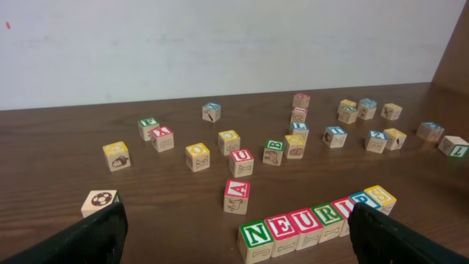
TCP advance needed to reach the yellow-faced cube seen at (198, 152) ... 0.24 m
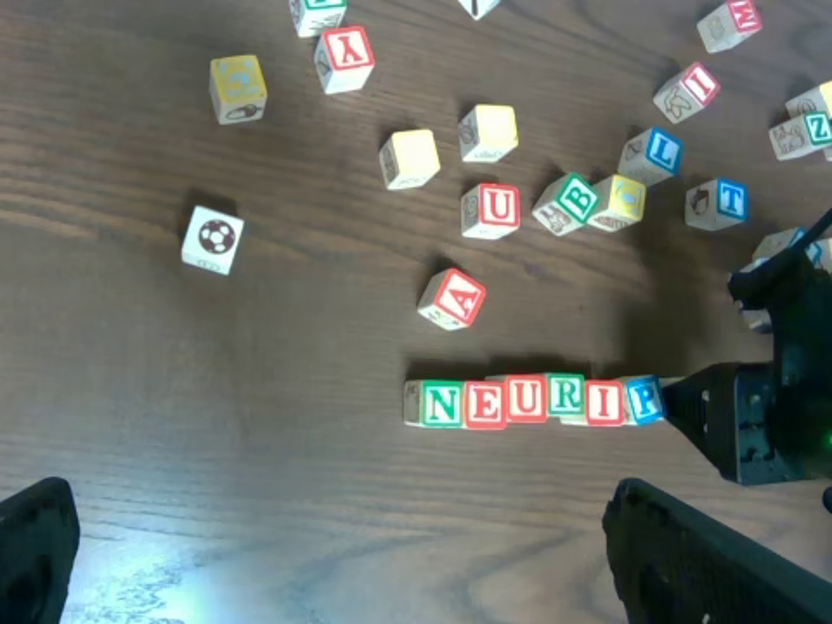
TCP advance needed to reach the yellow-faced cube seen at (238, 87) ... 0.31 m
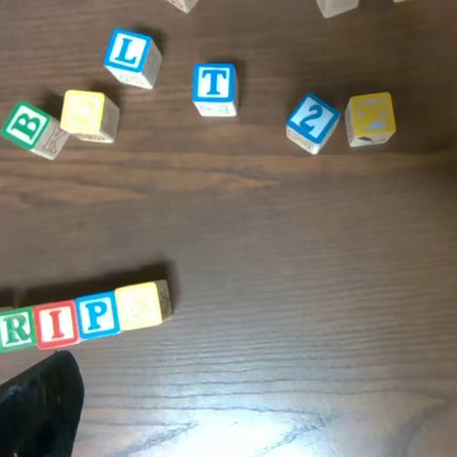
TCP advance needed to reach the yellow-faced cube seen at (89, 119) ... 0.23 m
